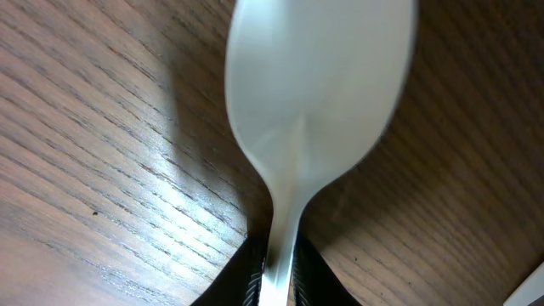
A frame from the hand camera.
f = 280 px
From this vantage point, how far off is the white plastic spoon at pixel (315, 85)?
About 72mm.
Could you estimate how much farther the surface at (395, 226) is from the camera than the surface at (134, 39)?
About 25mm.
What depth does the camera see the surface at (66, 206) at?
About 88mm.
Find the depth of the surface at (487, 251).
About 97mm.
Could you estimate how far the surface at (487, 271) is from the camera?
About 101mm.
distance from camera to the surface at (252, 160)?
About 81mm.
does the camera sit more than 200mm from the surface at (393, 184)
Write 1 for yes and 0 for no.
0
